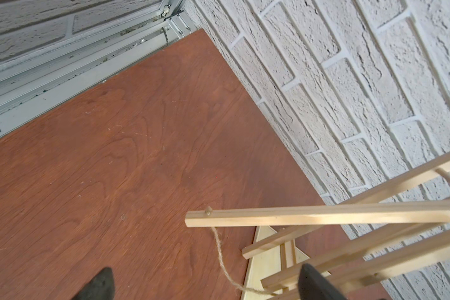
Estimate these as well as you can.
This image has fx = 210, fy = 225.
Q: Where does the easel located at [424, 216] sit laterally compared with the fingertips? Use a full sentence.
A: The lateral shift required before the jaws line up with the easel located at [424, 216] is 168 millimetres to the right.
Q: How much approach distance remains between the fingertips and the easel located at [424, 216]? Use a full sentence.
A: In the gripper's forward direction, the gap from the tips to the easel located at [424, 216] measures 64 millimetres.
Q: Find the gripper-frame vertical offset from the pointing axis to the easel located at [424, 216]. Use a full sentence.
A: In the gripper's frame, the vertical correction needed to align with the easel located at [424, 216] is 30 millimetres down.
